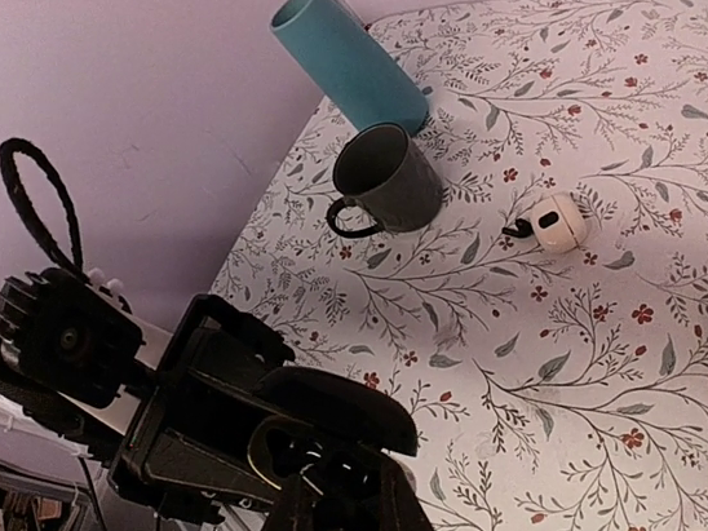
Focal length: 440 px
which is nearer, the spot at (x=171, y=72) or the spot at (x=649, y=327) spot at (x=649, y=327)
Is it the spot at (x=420, y=428) or the spot at (x=57, y=160) that's farther from the camera? spot at (x=57, y=160)
In this image, which is closer: the spot at (x=460, y=459) or the spot at (x=580, y=149)? spot at (x=460, y=459)
Depth estimate for the spot at (x=660, y=287), please. [cm] Digits only. 29.2
